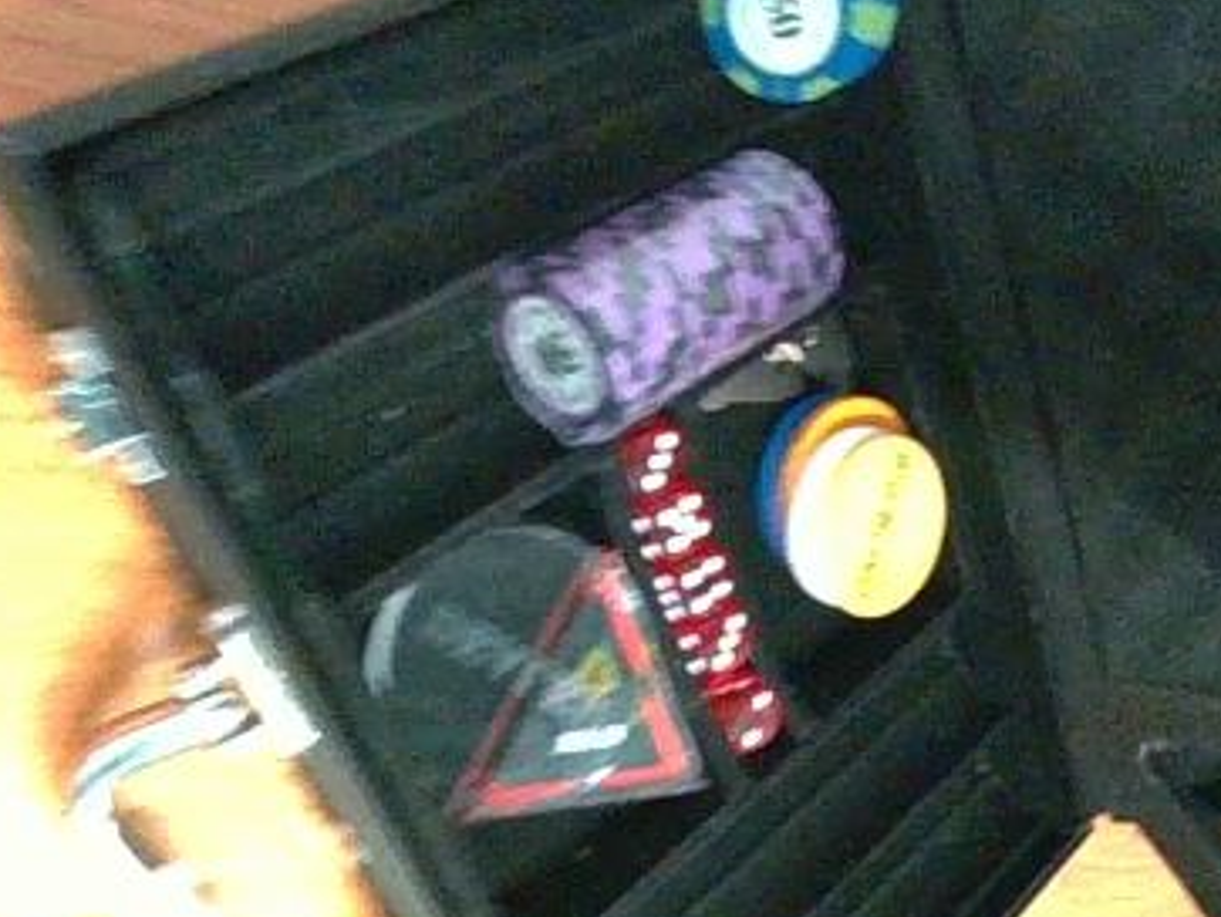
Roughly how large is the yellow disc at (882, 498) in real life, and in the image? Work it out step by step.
Actual size ≈ 4.8 cm
Edges: (882, 436), (882, 615)
Size in pixels = 615 - 436 = 179 px
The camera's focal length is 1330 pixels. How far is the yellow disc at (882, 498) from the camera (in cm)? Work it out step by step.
Depth = focal length × actual size / size in pixels = 1330 × 4.8 / 179 = 35.7 cm
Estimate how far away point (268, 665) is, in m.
0.24
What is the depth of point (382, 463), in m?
0.27
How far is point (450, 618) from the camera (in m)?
0.28
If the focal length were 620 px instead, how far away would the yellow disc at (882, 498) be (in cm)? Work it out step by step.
Depth = focal length × actual size / size in pixels = 620 × 4.8 / 179 = 16.6 cm
